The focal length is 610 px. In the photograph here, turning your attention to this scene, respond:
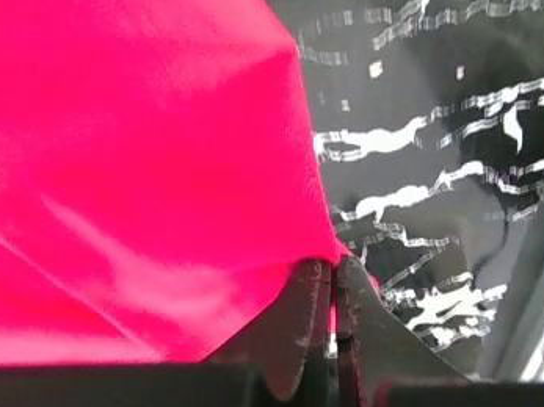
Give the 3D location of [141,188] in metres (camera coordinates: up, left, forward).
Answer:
(0.004, 0.033, 0.164)

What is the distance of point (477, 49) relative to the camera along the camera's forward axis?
185 millimetres

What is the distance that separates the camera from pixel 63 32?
0.457ft

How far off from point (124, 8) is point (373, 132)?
95 millimetres

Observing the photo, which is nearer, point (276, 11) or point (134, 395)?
point (134, 395)

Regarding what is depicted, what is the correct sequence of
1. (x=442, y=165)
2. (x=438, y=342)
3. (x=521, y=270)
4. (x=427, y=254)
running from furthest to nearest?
(x=521, y=270), (x=427, y=254), (x=442, y=165), (x=438, y=342)

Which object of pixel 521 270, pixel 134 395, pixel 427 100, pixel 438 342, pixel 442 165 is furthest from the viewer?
pixel 521 270

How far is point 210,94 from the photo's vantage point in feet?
0.488

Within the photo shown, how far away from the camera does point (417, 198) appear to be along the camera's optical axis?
233 millimetres

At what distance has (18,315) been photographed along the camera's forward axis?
0.178 m

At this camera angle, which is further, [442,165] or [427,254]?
[427,254]

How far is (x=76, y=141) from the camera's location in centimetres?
15.5

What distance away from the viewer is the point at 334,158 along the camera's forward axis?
8.13 inches

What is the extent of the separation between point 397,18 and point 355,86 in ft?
0.082

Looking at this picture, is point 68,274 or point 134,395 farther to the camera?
point 68,274

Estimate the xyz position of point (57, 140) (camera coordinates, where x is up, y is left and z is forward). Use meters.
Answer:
(0.015, 0.051, 0.154)

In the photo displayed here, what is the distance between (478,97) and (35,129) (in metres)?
0.137

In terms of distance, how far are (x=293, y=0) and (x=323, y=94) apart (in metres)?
0.034

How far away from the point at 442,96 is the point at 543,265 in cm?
15.0

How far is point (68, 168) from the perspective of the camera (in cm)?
15.9

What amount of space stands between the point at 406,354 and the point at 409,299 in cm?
21.1

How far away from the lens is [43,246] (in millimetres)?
165

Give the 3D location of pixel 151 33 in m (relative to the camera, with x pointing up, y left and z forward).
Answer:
(0.038, 0.027, 0.140)
